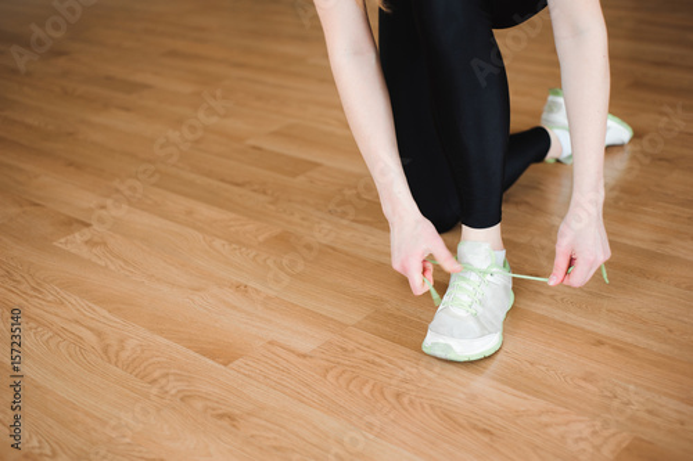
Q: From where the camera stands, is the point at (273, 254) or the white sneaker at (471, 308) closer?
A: the white sneaker at (471, 308)
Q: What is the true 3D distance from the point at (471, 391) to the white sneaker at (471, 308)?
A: 0.4 ft
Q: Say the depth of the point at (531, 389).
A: 4.6 ft
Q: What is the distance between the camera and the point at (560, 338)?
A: 4.9 ft
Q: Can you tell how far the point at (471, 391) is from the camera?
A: 4.7 ft
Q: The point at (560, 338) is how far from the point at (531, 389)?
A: 0.4 ft
